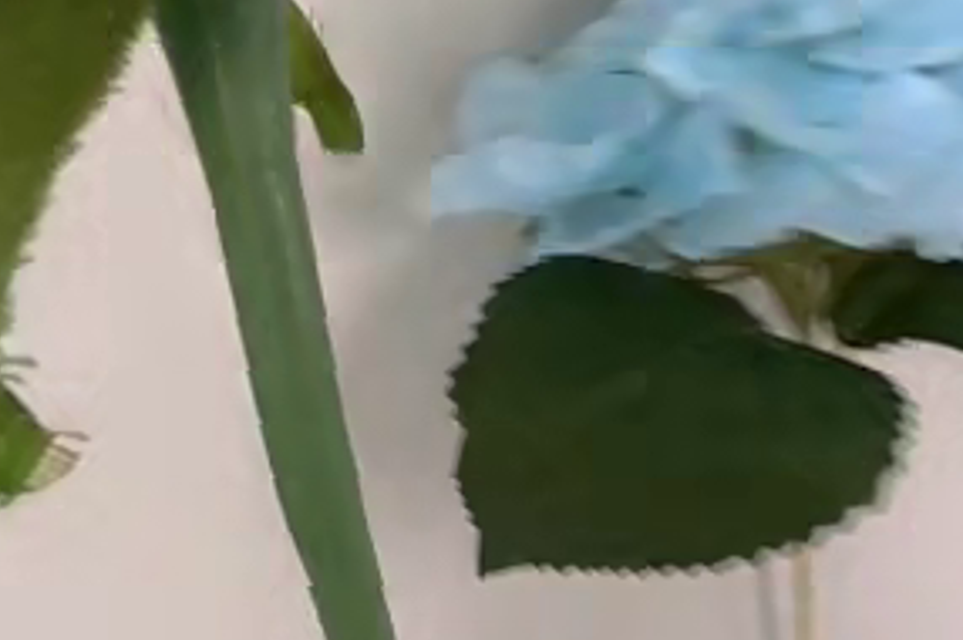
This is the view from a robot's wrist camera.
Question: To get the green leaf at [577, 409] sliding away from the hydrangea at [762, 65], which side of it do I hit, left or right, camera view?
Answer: right

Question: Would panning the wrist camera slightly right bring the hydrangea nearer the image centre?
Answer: yes

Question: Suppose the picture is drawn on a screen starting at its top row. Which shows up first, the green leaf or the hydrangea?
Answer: the hydrangea

